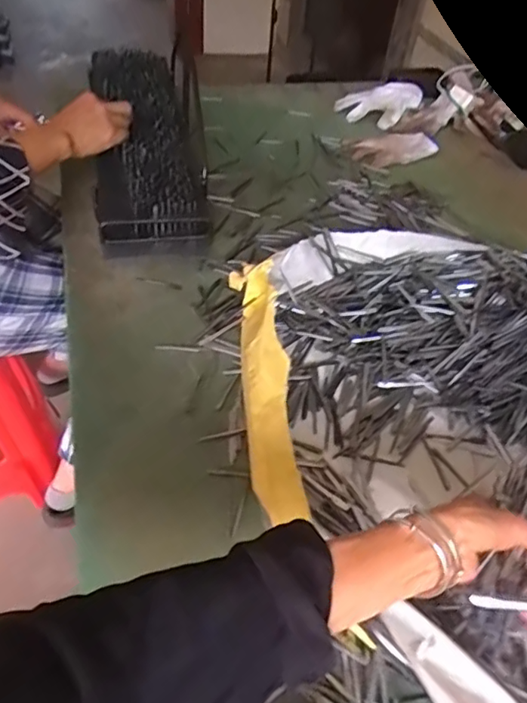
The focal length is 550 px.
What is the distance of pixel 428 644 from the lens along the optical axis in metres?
0.41

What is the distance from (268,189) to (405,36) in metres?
1.14

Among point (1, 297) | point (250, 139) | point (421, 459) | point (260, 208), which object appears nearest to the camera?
point (421, 459)

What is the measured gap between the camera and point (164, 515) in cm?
53.1

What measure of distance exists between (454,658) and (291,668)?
16.3cm

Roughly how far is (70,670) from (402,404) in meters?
0.48

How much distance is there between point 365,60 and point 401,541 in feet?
5.26

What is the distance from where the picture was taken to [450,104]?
1.12 meters

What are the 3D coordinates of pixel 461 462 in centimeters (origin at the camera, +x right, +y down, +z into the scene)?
(21.0, 11.7, 58.4)

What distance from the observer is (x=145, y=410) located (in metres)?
0.60

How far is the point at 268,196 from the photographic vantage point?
910 mm

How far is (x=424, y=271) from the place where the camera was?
719 millimetres

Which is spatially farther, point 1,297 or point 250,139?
point 250,139

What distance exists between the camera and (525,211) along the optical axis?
1.03 metres

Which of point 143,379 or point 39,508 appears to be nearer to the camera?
point 143,379

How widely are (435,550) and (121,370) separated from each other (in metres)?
0.40

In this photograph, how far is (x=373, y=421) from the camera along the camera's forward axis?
23.98 inches

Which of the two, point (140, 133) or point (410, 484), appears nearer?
point (410, 484)

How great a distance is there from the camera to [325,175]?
95.1 cm

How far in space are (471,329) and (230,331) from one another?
293mm

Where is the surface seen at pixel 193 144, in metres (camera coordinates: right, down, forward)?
(-0.102, -0.304, 0.806)

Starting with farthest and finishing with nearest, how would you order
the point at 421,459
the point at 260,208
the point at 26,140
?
the point at 260,208 > the point at 26,140 > the point at 421,459

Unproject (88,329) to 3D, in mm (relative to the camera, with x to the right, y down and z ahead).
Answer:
(-220, -27, 692)
